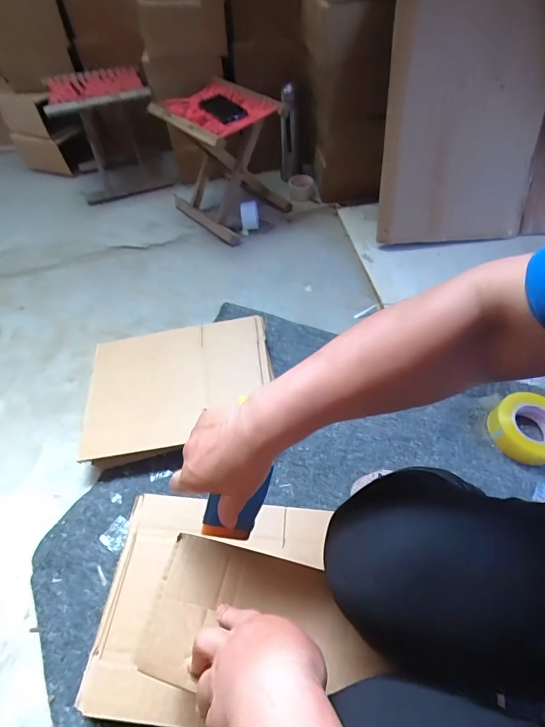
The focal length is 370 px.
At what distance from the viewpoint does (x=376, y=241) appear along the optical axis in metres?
1.082

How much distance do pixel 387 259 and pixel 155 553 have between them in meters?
0.909

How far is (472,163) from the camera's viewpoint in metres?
1.054

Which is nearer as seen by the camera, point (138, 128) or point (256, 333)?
point (256, 333)

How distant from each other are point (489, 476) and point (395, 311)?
54.4 cm

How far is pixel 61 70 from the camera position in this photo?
126.8cm

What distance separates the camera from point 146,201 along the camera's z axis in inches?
54.50

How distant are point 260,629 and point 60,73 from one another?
1.706 m

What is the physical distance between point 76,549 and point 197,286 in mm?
705

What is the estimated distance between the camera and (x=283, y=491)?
69.3cm

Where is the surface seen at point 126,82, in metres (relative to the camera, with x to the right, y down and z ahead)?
(-0.532, -1.022, 1.359)

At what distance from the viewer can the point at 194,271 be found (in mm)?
1108

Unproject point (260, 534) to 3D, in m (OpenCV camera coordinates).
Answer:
(-0.021, 0.284, 0.620)

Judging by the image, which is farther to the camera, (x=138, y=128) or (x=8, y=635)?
(x=138, y=128)

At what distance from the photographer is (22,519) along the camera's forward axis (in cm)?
72.4

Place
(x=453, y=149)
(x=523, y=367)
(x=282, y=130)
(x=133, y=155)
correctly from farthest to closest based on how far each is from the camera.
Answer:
(x=133, y=155), (x=282, y=130), (x=453, y=149), (x=523, y=367)

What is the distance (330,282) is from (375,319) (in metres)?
0.738

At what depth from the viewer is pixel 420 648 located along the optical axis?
0.286 meters

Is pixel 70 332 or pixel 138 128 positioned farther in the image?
pixel 138 128

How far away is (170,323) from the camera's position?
1.025 meters

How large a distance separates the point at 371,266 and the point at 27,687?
1.112 metres

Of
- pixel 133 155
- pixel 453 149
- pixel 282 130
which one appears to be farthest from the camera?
pixel 133 155

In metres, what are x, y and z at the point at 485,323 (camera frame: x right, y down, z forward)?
(0.154, -0.029, 0.270)
